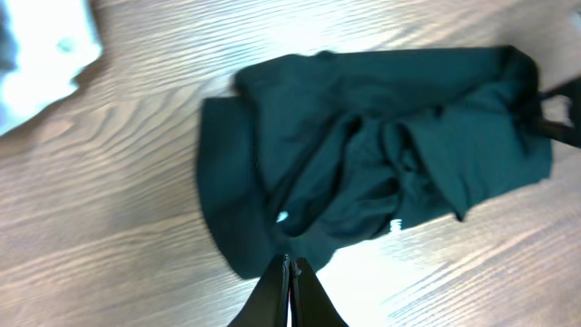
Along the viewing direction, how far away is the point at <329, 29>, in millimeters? 309 millimeters, roughly.
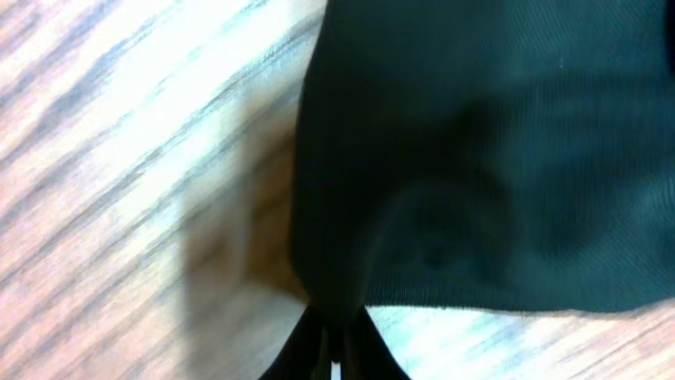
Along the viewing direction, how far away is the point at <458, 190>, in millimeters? 85 millimeters, roughly.
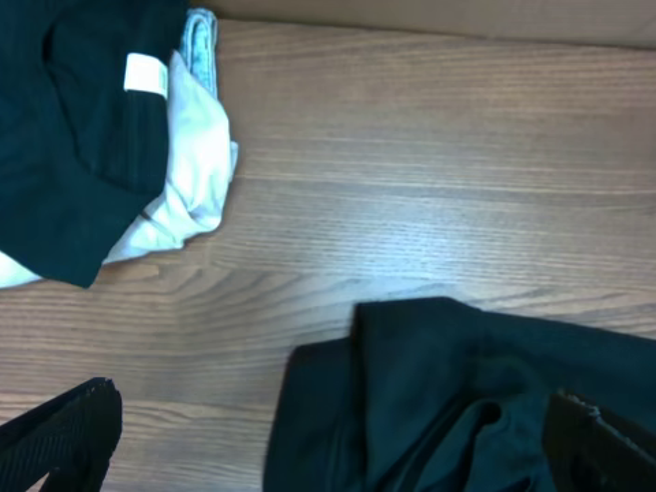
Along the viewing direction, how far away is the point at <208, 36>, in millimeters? 401 millimeters, roughly.
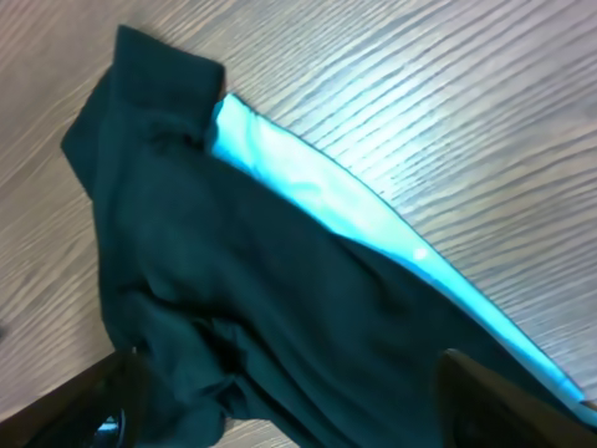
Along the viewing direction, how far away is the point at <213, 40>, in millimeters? 333 millimeters, roughly.
